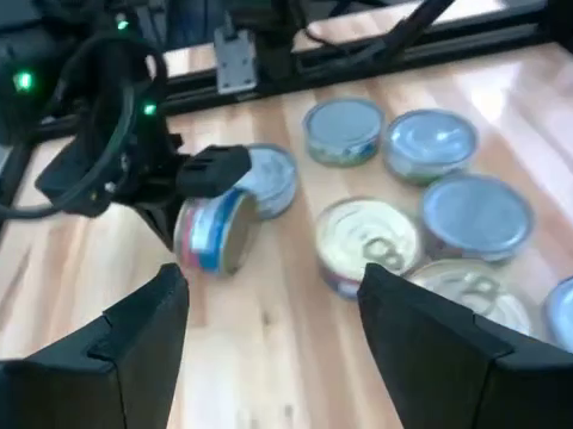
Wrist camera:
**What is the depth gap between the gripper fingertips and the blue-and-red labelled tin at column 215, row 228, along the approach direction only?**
about 19.5 centimeters

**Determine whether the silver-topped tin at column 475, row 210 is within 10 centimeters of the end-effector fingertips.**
no

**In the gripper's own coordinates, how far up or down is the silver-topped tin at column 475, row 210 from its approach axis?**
down 5.0 centimeters

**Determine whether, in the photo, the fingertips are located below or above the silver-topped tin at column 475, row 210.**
below

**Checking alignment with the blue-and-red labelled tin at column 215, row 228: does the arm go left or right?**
left

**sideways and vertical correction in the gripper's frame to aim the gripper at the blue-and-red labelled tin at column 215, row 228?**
left 2.8 centimeters, down 5.9 centimeters

